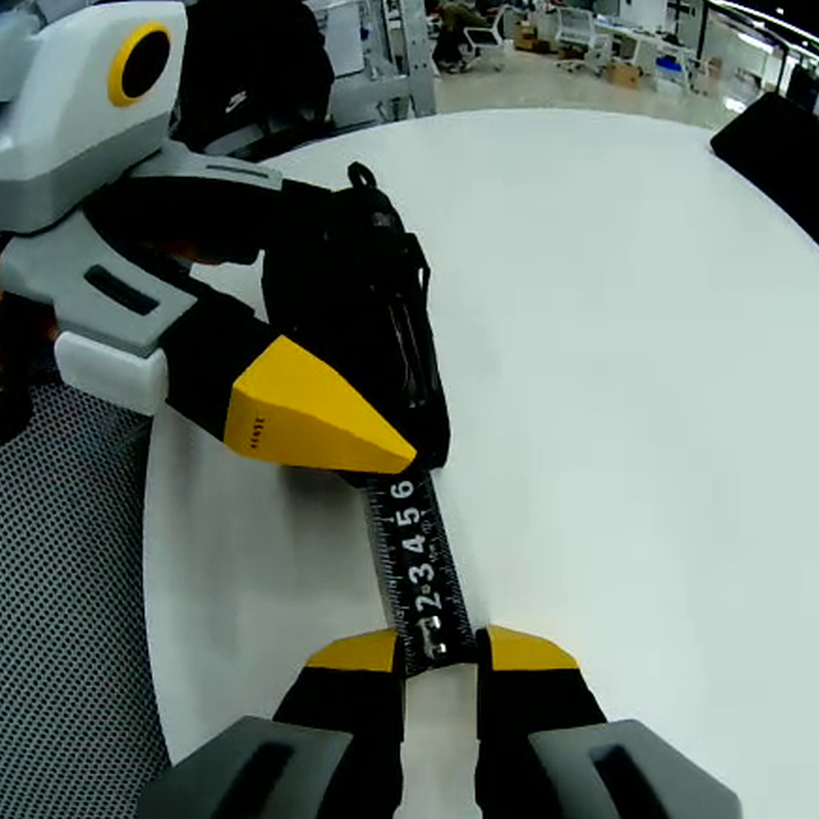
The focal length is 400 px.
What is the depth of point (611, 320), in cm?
18.1
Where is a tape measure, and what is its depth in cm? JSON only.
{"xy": [419, 579], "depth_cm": 11.1}
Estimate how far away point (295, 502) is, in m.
0.153
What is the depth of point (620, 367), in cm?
16.9
